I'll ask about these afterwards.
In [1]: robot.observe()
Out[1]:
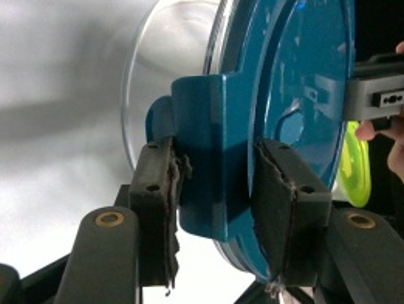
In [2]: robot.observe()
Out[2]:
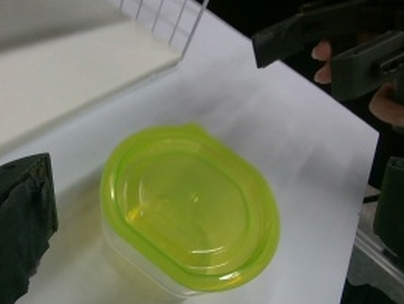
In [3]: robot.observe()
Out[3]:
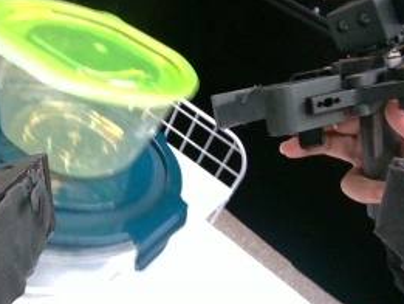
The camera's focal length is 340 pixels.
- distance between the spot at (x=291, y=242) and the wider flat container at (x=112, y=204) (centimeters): 127.3
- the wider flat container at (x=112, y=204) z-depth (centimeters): 17.0
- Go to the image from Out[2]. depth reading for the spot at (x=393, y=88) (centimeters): 27.3
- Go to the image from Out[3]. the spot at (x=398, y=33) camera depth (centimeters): 21.0
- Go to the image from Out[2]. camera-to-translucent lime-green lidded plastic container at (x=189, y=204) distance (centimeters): 20.0
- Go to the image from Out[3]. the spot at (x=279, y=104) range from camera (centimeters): 16.3
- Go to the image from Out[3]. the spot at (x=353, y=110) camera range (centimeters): 17.3
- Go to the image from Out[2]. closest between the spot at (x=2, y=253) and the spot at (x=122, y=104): spot at (x=2, y=253)
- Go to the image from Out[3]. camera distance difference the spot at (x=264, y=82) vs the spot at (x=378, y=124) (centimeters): 98.0
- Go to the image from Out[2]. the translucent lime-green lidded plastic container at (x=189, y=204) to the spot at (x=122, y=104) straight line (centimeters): 14.6
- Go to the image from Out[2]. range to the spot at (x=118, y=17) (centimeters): 38.0
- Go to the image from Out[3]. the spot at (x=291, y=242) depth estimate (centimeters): 133.3
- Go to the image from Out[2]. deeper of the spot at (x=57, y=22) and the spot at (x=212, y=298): spot at (x=57, y=22)
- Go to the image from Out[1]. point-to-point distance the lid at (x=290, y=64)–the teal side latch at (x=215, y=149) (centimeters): 5.4
